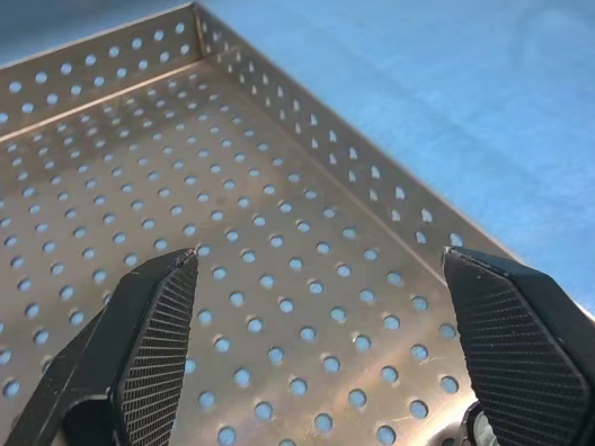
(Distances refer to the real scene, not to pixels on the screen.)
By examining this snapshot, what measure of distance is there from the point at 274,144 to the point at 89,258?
0.122 meters

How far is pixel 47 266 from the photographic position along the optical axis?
0.212m

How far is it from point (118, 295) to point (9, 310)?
0.530ft

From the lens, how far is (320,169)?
255mm

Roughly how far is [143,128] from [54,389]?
23.8 cm

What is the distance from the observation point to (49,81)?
0.261m

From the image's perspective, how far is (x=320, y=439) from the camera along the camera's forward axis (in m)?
0.172

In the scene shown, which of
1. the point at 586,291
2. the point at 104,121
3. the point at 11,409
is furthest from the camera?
the point at 104,121

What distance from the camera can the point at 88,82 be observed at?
27.6 centimetres

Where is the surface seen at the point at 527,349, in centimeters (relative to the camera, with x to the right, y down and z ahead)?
(3.6, 2.0, 7.3)

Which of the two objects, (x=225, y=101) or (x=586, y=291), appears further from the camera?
(x=225, y=101)

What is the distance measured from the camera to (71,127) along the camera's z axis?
272 millimetres

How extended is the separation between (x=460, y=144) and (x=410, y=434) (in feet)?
0.555

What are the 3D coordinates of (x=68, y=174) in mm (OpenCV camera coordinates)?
(-133, -28, 249)

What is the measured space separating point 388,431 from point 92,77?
26.1 cm

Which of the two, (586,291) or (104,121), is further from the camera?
(104,121)

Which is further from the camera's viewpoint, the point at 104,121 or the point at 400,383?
the point at 104,121

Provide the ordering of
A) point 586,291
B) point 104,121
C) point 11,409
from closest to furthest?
1. point 11,409
2. point 586,291
3. point 104,121

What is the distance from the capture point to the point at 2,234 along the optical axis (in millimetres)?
222

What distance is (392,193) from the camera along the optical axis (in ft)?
0.720

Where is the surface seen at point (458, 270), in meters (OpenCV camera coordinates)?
(0.035, 0.010, 0.101)

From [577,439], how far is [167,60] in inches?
11.97

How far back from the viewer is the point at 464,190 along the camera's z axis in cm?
25.1
